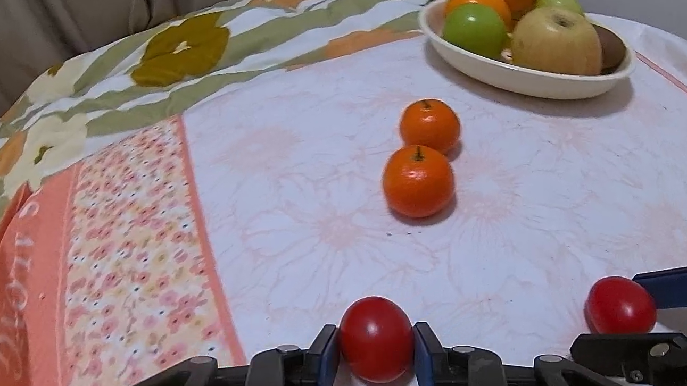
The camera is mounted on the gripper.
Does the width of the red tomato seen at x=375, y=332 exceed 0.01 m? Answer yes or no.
yes
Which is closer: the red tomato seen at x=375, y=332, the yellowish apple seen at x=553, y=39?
the red tomato
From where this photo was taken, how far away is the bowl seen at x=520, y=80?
0.252 m
